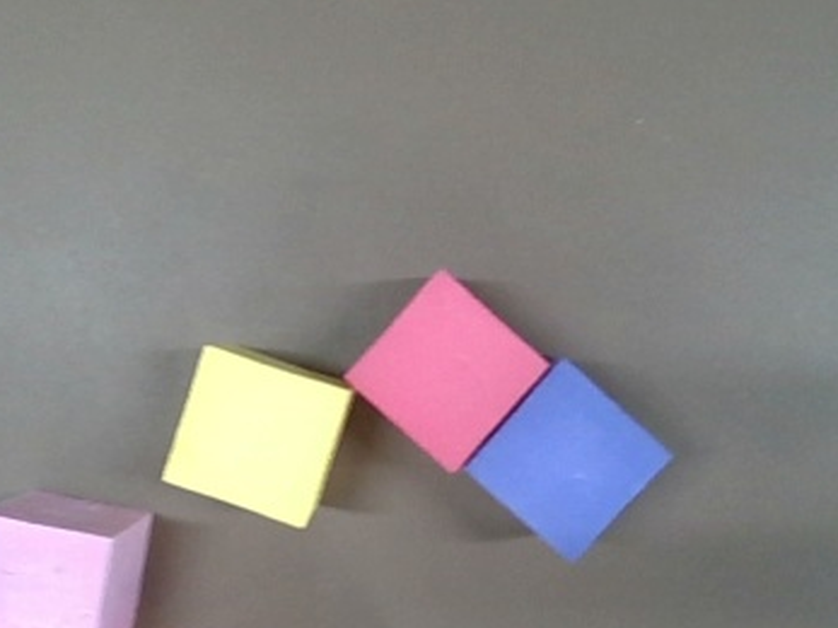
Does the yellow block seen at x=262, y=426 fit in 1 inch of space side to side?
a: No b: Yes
a: No
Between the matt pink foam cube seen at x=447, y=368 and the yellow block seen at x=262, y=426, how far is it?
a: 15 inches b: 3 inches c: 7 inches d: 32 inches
b: 3 inches
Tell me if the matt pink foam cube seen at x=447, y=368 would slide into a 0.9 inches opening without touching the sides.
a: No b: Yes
a: No
